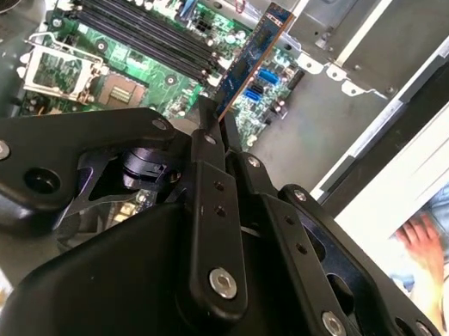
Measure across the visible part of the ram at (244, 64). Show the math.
Actual size: about 4.7 cm
Edges: (218, 102), (283, 9)
Size in pixels = sqrt((283 - 218)^2 + (102 - 9)^2) = 113 px
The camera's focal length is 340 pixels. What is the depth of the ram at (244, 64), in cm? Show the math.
Depth = focal length * actual size / size in pixels = 340 * 4.7 / 113 = 14.1 cm
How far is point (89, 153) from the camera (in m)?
0.086
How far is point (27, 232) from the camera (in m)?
0.067
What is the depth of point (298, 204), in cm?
11.1
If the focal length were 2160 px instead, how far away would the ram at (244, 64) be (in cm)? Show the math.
Depth = focal length * actual size / size in pixels = 2160 * 4.7 / 113 = 89.8 cm
